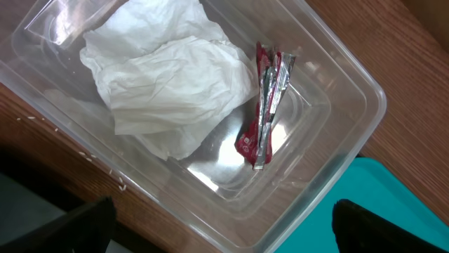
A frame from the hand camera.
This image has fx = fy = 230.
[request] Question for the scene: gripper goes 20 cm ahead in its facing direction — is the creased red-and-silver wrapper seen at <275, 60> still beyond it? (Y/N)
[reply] N
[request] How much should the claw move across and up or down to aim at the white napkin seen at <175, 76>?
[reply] Relative to where the gripper currently aims, the white napkin seen at <175, 76> lies 4.9 cm to the left and 1.8 cm up.
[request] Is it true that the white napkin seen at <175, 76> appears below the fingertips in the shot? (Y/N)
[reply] N.
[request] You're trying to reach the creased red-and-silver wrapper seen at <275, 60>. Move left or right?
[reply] Relative to my fingers, the creased red-and-silver wrapper seen at <275, 60> is on my right.
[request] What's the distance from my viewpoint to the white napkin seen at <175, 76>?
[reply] The distance from the camera to the white napkin seen at <175, 76> comes out to 22.5 cm.
